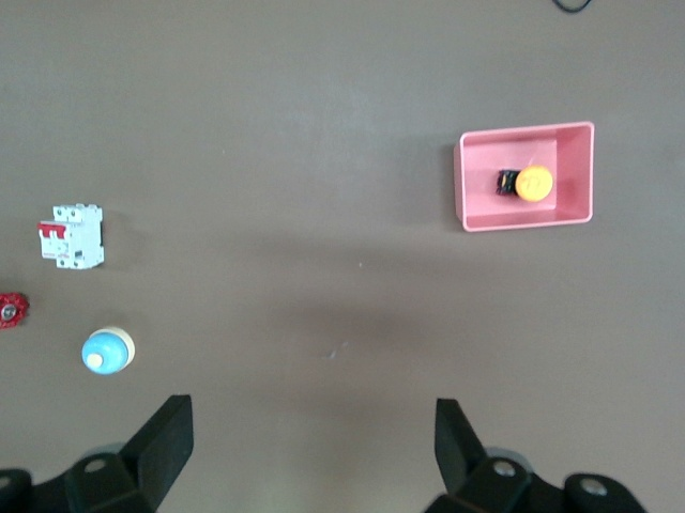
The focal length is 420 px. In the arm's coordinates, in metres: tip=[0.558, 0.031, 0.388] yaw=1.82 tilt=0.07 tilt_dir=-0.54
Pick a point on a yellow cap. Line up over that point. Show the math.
Yellow cap: pixel (533, 181)
Where the gripper would land: (347, 255)
Error right in the picture ~ 0.203 m
Error up in the picture ~ 0.094 m
Picture right, in the arm's axes = (cos(yaw), sin(yaw)) = (cos(1.82), sin(1.82)) = (-0.247, 0.969)
Picture up, in the arm's axes = (-sin(yaw), cos(yaw)) = (-0.969, -0.247)
Move = error right * picture right + error up * picture up = 0.203 * (-0.247, 0.969) + 0.094 * (-0.969, -0.247) = (-0.141, 0.173) m
Target = tip + move = (0.558, 0.031) + (-0.141, 0.173) = (0.417, 0.204) m
Length of the move = sqrt((-0.141)**2 + 0.173**2) = 0.223 m
Lined up before the move (within 0.02 m)? 0.223 >= 0.02, so no
